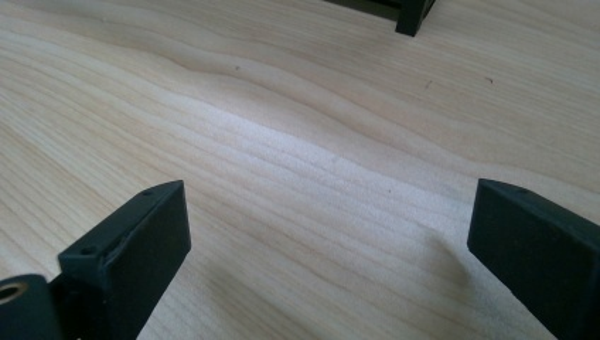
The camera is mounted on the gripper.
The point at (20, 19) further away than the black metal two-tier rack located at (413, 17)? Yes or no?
Yes

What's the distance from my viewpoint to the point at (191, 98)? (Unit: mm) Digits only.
149

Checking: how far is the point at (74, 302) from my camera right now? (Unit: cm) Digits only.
5.2

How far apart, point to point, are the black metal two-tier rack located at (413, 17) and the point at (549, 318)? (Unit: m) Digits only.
0.142

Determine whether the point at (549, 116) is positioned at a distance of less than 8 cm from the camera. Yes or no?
No

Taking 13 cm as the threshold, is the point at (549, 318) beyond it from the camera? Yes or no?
No

